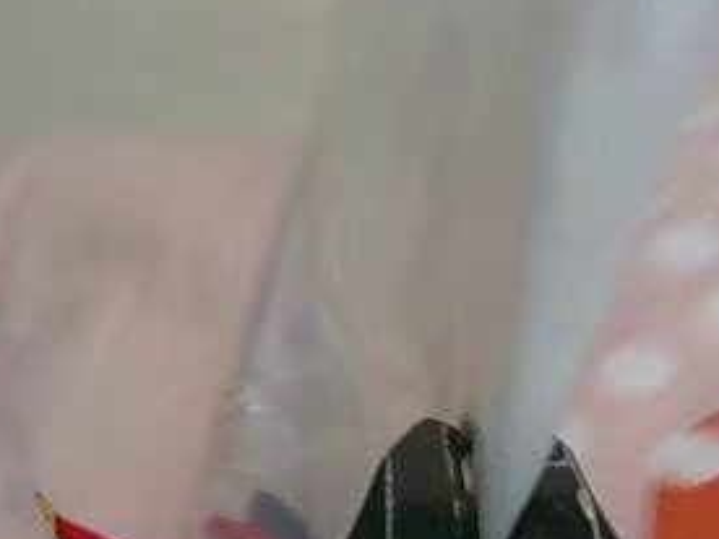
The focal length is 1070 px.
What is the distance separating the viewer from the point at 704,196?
0.215 m

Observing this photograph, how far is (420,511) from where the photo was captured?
7.9cm

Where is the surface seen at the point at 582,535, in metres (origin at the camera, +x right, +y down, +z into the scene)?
(0.016, 0.020, 0.077)

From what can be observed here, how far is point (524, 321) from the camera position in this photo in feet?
0.285

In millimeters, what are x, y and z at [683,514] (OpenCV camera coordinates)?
(53, 40, 169)

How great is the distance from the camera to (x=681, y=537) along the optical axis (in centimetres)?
16.7

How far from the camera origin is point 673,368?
18.4 centimetres

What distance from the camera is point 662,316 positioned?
0.195 meters

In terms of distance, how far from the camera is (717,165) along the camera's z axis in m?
0.222

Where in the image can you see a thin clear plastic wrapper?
(553, 110)

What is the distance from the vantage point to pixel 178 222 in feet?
0.897
